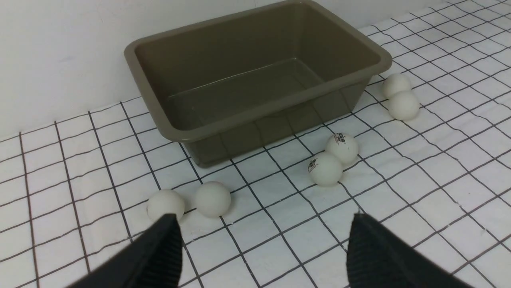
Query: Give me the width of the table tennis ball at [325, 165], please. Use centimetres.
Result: 3.8 cm.
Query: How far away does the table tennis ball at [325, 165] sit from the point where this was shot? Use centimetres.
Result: 40.7 cm.
